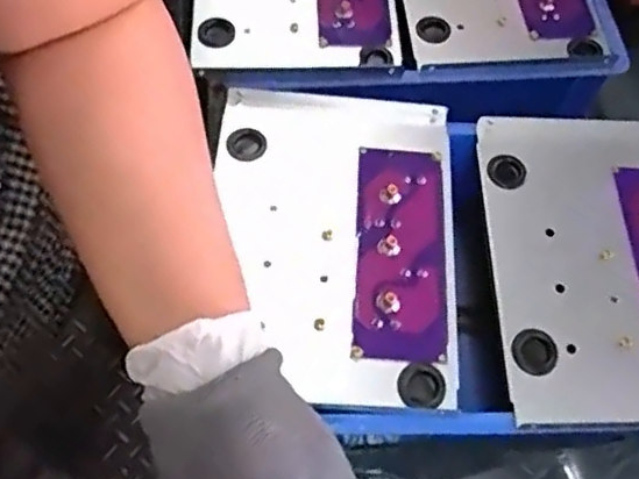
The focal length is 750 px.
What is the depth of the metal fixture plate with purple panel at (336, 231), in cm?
45.3
